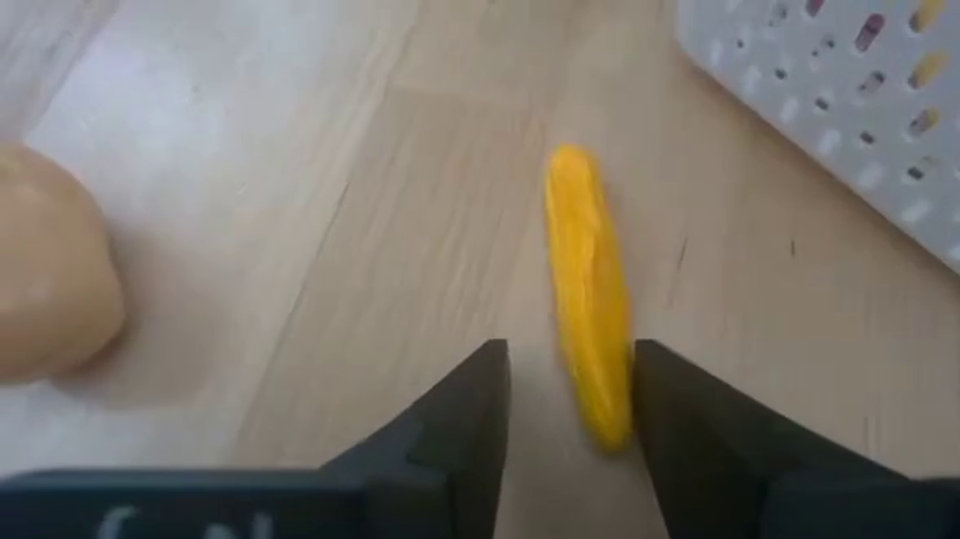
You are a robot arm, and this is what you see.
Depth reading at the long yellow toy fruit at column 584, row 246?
Roughly 10.3 cm

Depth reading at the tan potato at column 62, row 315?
Roughly 9.6 cm

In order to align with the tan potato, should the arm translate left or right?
Left

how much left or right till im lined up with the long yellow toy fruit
0.2 cm right

